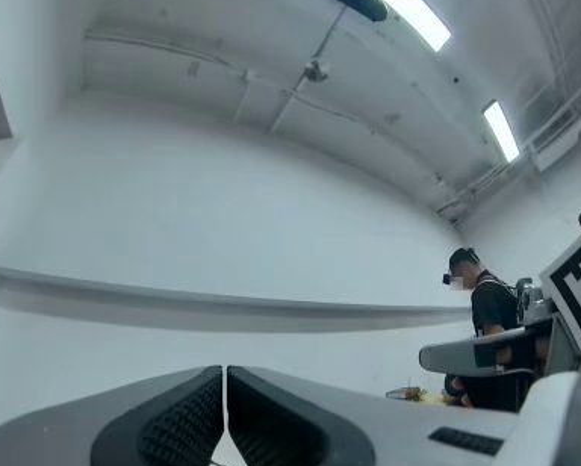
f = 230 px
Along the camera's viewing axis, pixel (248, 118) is 2.03 m out.
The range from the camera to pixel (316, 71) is 1.57 m.
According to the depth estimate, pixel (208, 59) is 1.51 m from the camera.
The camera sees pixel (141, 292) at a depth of 0.88 m.
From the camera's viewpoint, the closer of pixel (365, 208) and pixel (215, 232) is pixel (215, 232).
